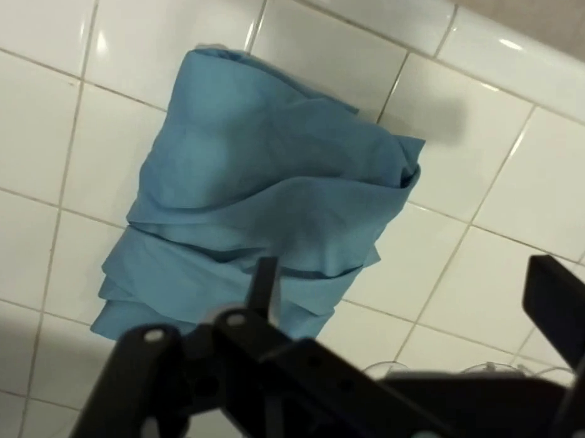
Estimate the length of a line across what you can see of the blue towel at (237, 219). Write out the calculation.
Physical size ≈ 18.2 cm
Edge pixels: (138, 181), (362, 268)
Size in pixels = √((362 − 138)² + (268 − 181)²) = 240 px
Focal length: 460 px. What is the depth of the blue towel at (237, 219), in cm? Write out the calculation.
Distance from the camera = focal length × physical size ÷ size in pixels = 460 × 18.2 ÷ 240 = 34.9 cm
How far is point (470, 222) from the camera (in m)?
0.407
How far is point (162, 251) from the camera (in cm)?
34.3
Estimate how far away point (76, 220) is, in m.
0.400
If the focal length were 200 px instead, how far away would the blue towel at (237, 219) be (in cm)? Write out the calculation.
Distance from the camera = focal length × physical size ÷ size in pixels = 200 × 18.2 ÷ 240 = 15.2 cm
